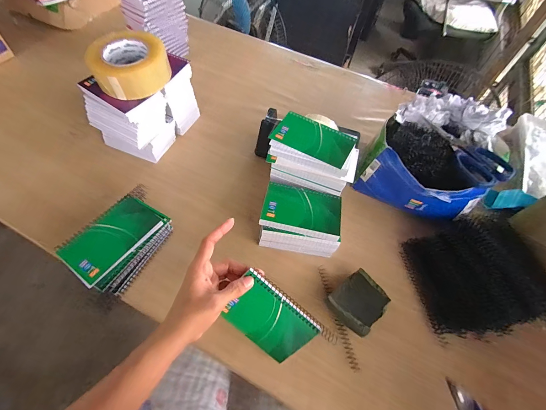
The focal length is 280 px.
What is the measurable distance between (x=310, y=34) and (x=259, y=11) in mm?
511

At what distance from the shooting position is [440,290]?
0.479 metres

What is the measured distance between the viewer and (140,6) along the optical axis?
0.636 meters

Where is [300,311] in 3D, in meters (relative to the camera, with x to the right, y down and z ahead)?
(0.035, 0.139, 0.375)

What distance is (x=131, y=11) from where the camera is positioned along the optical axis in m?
0.659

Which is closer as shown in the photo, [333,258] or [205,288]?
[205,288]

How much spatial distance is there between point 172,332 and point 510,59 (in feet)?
7.300

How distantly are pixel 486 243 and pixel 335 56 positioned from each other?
216.2 cm

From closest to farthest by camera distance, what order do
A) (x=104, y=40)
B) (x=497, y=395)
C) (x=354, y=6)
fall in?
(x=497, y=395) < (x=104, y=40) < (x=354, y=6)

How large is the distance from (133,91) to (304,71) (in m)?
0.538

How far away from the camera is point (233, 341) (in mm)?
429

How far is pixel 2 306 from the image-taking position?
1349 mm

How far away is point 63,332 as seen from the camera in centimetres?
128.1

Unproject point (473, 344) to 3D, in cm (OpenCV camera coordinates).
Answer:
(31.0, 21.4, 45.3)

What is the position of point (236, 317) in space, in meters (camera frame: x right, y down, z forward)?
(-0.050, 0.151, 0.383)

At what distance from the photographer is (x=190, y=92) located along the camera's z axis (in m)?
0.609

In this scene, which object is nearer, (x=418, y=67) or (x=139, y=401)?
(x=139, y=401)

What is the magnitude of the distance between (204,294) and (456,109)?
568 millimetres

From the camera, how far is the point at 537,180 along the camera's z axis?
58.7 cm

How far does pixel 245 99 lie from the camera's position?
799 mm

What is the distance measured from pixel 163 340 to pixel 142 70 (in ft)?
1.440

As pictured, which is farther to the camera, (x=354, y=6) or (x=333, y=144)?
(x=354, y=6)

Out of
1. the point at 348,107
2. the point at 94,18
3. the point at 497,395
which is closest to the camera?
the point at 497,395
